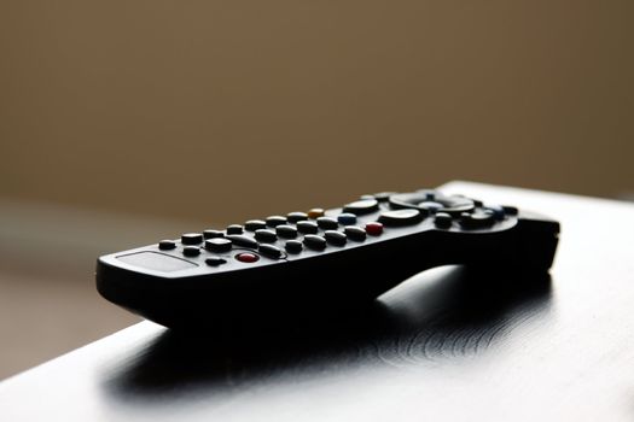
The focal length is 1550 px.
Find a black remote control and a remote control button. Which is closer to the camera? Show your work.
Black remote control: pixel (321, 256), depth ≈ 55.1 cm
Remote control button: pixel (432, 197), depth ≈ 65.6 cm
Compare the depths: 55.1 < 65.6
Closer: black remote control
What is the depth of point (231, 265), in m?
0.530
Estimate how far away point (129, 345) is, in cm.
51.7
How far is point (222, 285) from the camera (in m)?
0.521
